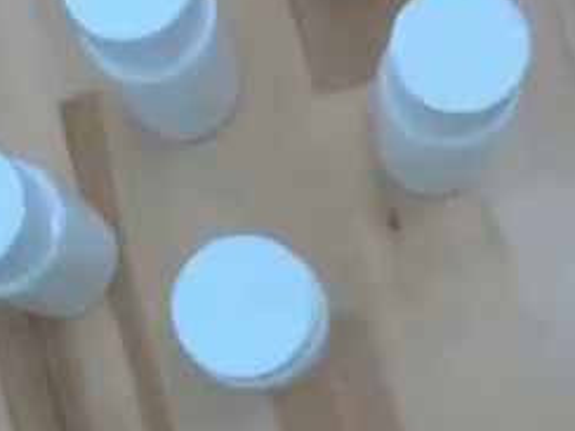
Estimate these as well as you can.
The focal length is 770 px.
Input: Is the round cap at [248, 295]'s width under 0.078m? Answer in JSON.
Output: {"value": true}
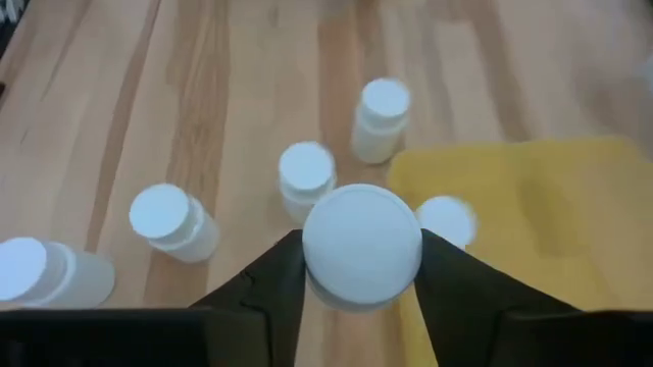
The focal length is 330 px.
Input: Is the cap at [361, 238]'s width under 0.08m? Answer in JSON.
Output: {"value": true}
